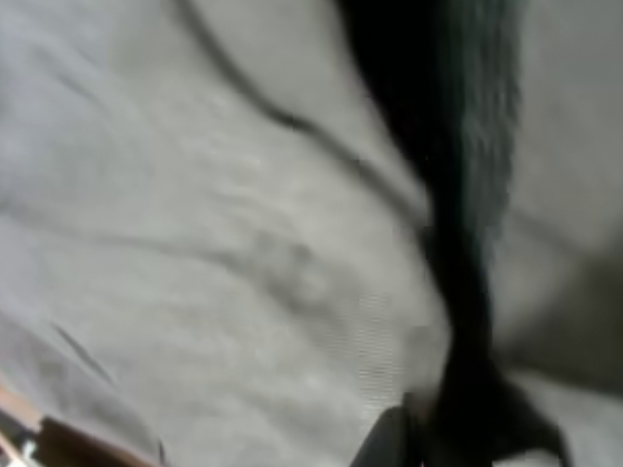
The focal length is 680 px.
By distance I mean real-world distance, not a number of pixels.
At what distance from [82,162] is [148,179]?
0.91 inches

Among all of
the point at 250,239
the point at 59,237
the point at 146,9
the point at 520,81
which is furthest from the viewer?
the point at 59,237

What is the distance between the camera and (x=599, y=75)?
0.065 meters

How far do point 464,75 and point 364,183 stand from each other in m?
0.026

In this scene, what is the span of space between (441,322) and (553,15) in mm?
56

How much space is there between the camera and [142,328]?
0.645ft

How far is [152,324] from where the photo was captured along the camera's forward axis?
7.47 inches

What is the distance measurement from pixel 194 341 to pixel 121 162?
5.4 cm

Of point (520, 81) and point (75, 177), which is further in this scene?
point (75, 177)

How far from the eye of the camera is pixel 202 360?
183 mm

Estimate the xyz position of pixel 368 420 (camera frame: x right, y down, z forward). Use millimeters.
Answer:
(12, 39, 143)

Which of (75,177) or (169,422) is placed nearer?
(75,177)

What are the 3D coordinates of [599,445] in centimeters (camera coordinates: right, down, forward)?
(4.5, 3.3, 10.2)

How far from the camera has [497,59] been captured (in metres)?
0.072

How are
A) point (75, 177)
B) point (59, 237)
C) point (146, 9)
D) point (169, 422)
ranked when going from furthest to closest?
point (169, 422), point (59, 237), point (75, 177), point (146, 9)

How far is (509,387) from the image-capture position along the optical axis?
0.107 meters

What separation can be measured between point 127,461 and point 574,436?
36.5 cm

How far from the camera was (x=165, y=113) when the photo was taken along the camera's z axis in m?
0.123

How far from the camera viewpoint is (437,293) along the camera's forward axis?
0.337 feet

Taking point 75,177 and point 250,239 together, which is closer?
point 250,239

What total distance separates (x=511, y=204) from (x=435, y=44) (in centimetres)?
2.3

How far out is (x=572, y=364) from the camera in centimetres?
9.4

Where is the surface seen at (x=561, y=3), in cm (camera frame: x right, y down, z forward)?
(2.5, -2.3, 6.3)
